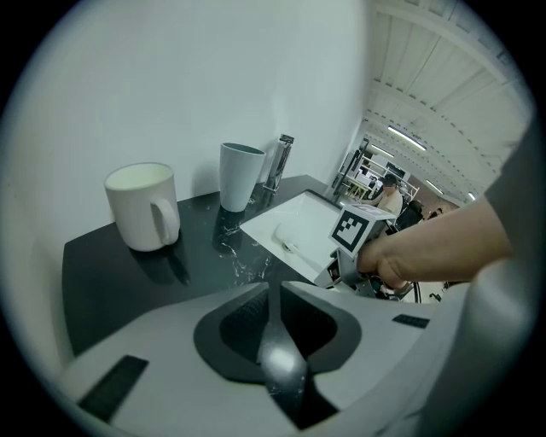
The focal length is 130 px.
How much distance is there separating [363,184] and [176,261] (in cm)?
467.6

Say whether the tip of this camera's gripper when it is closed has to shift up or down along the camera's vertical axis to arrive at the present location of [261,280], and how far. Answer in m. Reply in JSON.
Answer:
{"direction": "down", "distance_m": 0.045}

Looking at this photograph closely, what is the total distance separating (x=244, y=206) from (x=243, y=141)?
190mm

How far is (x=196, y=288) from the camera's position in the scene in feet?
0.476

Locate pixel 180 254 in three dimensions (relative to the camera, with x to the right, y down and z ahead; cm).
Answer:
(-14.5, 5.6, 17.0)

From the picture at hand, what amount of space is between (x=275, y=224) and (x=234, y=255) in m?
0.155

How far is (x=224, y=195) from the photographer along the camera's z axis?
0.891ft

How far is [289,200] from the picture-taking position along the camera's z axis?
18.61 inches

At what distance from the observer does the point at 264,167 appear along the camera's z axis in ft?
1.563

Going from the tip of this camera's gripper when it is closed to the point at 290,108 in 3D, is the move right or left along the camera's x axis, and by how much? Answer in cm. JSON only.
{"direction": "right", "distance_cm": 5.3}

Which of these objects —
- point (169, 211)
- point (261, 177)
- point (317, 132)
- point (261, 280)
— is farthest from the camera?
point (317, 132)

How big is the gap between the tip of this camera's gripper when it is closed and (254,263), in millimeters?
116

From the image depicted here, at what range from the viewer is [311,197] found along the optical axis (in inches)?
23.35

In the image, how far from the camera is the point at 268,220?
33.3 centimetres

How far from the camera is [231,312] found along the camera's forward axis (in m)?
0.060

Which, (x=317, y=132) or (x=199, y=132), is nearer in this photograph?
(x=199, y=132)

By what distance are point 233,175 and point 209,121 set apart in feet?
0.431

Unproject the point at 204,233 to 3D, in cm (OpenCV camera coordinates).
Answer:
(-12.8, 2.7, 22.0)

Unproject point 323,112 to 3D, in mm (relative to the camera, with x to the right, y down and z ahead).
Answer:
(300, -645, 618)

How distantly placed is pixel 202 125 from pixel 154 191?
0.186 meters

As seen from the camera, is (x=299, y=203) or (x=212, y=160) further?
(x=299, y=203)

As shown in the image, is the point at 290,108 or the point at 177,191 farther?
the point at 290,108

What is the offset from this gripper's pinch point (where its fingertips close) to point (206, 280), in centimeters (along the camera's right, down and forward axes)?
(-10.3, 3.4, 5.1)

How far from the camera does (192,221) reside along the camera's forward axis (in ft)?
0.746

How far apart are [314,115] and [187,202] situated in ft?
2.348

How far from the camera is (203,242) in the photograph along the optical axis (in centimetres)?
20.5

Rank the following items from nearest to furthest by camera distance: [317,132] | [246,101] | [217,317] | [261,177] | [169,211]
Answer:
[217,317]
[169,211]
[246,101]
[261,177]
[317,132]
